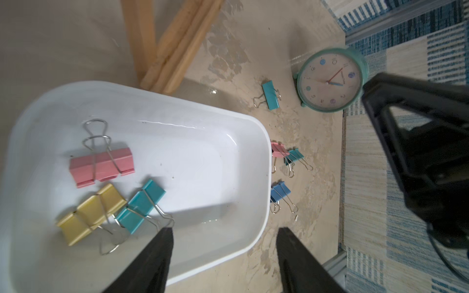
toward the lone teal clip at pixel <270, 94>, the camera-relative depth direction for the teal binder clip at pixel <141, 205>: farther
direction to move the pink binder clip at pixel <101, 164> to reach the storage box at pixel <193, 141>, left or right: right
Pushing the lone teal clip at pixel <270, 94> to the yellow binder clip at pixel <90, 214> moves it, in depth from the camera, closer
